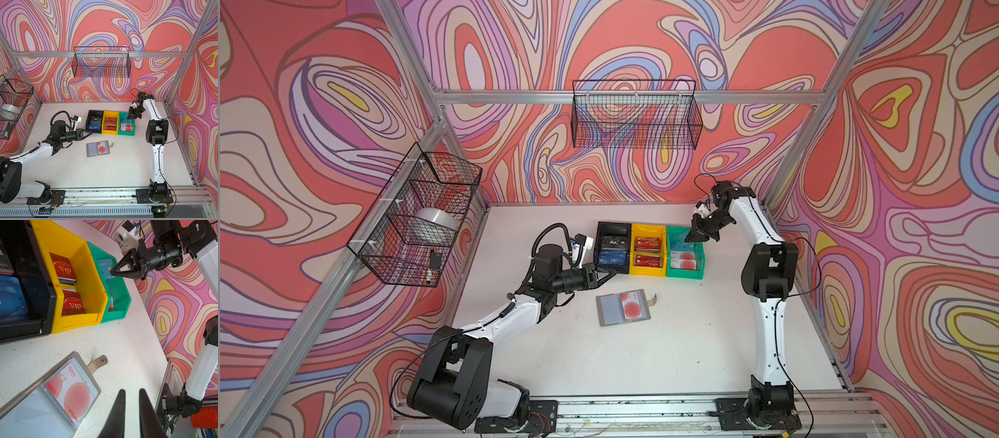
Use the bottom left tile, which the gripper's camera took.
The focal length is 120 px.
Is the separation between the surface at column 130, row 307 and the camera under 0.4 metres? No.
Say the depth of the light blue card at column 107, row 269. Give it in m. It's about 0.360 metres away.
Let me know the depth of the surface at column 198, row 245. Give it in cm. Its depth is about 26.5 centimetres.
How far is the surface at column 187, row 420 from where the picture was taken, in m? The depth is 0.606 metres.
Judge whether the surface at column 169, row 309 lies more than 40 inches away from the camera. No.
